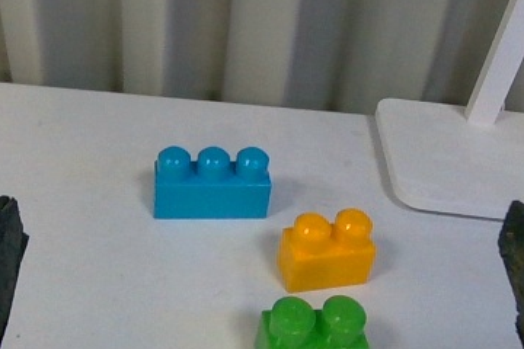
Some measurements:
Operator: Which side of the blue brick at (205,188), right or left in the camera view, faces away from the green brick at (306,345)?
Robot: left
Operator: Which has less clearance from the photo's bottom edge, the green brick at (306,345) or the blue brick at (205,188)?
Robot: the green brick
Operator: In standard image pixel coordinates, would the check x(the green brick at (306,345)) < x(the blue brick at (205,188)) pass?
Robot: no
